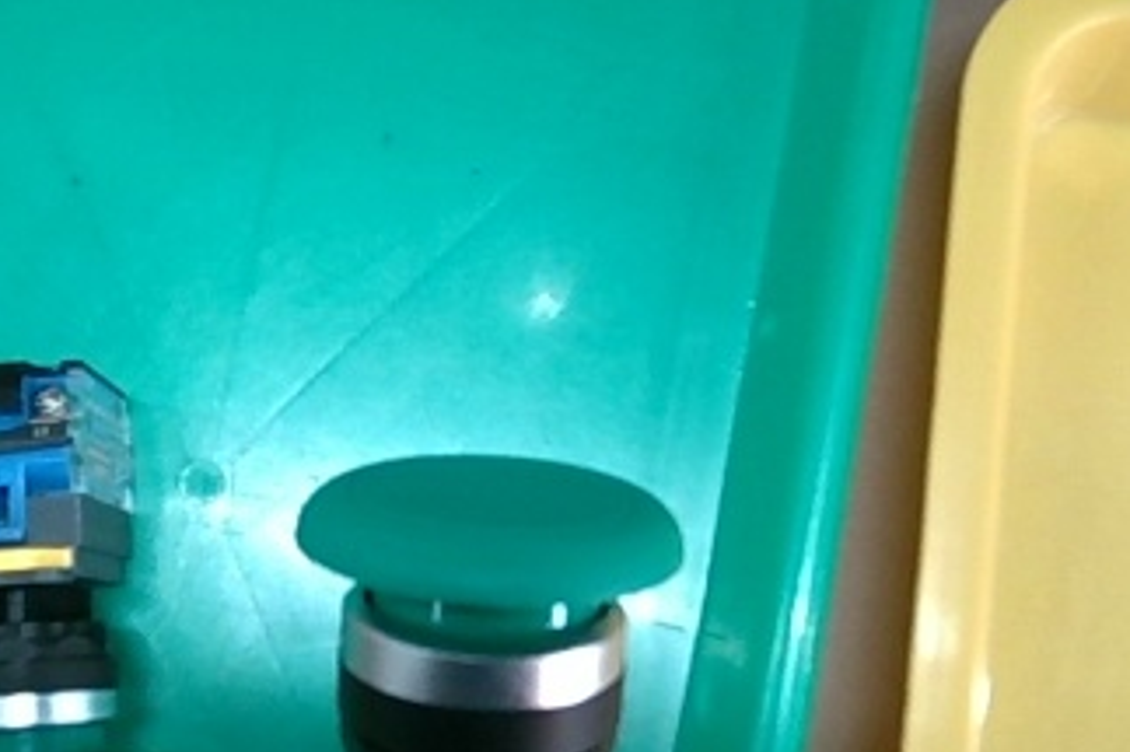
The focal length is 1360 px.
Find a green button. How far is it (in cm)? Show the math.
Pixel: (484, 564)
Edges: (299, 526), (680, 542)
Size in pixels = sqrt((680 - 299)^2 + (542 - 526)^2) = 381 px
Physical size: about 4.0 cm
Depth = focal length * physical size / size in pixels = 1360 * 4.0 / 381 = 14.3 cm
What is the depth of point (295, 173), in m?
0.287
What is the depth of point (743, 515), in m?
0.280
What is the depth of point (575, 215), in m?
0.290
